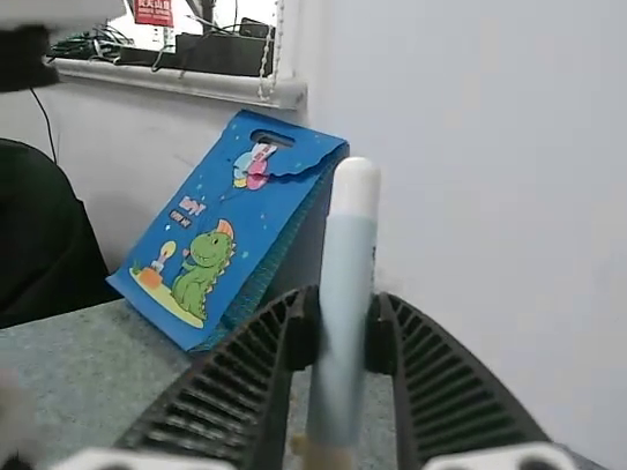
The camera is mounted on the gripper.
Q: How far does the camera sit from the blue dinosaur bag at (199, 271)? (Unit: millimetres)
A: approx. 557 mm
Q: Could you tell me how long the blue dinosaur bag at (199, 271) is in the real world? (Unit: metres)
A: approx. 0.26 m
